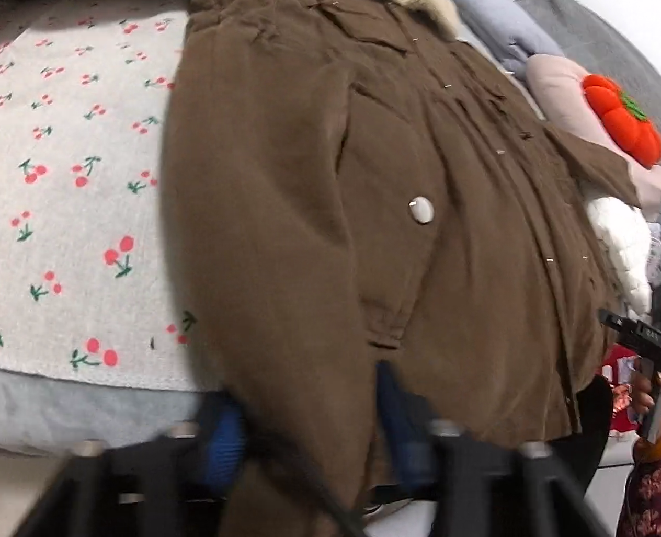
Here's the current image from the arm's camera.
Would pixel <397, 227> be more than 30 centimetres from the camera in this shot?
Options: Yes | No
No
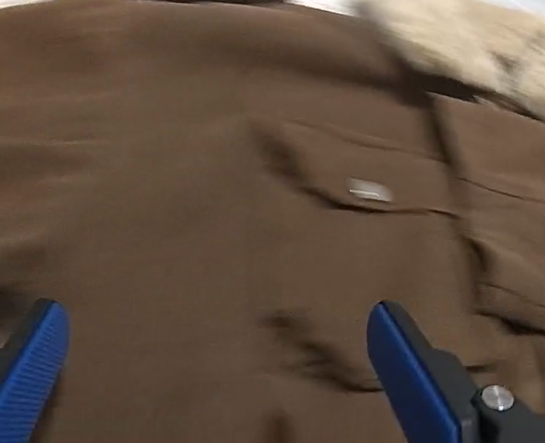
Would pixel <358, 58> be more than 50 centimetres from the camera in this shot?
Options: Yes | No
No
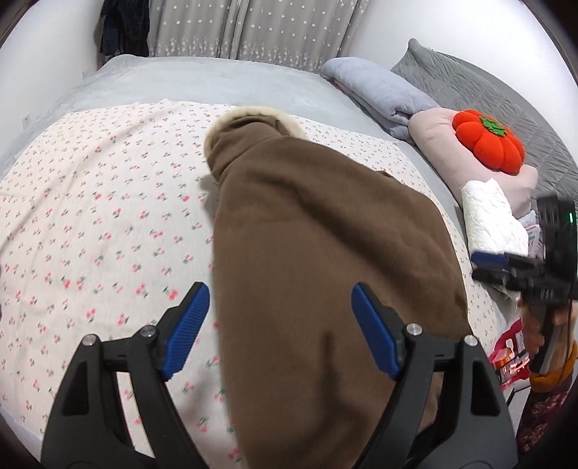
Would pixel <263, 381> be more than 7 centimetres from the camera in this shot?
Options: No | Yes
Yes
